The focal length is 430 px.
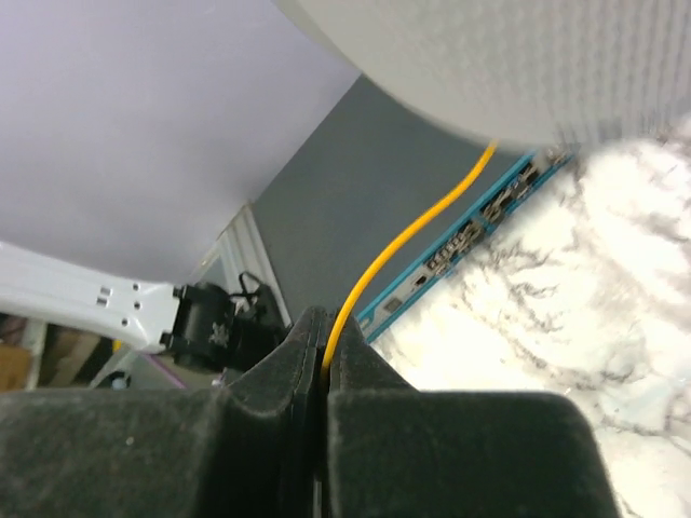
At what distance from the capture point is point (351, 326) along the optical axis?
0.390 ft

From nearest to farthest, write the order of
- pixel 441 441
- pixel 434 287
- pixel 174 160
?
pixel 441 441 < pixel 434 287 < pixel 174 160

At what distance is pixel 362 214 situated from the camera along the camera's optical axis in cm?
44.7

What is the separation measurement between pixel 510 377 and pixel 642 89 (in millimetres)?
266

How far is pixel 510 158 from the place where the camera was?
0.347m

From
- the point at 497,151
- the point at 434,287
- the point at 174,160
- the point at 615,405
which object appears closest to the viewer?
the point at 615,405

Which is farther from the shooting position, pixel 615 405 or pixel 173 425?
pixel 615 405

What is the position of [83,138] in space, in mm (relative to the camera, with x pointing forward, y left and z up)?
(572, 361, 167)

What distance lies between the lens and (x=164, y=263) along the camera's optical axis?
29.36 inches

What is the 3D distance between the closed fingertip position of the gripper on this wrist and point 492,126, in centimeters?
8.2

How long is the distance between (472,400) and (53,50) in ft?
2.117

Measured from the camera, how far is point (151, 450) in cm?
3.1

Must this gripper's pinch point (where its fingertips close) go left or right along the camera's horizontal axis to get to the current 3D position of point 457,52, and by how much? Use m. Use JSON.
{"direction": "right", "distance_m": 0.028}

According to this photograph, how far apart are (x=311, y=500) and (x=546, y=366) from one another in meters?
0.284

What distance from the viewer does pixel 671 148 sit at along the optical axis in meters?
0.305

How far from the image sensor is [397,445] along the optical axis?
0.103 feet

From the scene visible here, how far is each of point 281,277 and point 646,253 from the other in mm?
360

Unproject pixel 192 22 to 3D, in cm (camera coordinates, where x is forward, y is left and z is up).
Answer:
(52.9, 19.6, 30.2)

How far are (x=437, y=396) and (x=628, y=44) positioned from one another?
9.7 cm

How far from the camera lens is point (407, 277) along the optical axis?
383 millimetres

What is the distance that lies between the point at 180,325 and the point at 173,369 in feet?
1.003

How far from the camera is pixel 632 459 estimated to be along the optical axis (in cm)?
25.8

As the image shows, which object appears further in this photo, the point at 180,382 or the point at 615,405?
the point at 180,382

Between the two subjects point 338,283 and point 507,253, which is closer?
point 507,253

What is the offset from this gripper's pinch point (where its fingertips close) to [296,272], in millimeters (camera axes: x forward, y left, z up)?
(341, 54, 7)

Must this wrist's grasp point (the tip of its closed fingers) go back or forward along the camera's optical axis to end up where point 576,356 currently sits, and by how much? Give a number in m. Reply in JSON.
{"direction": "forward", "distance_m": 0.151}

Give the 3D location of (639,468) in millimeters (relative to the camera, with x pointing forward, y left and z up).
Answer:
(254, -177, -126)
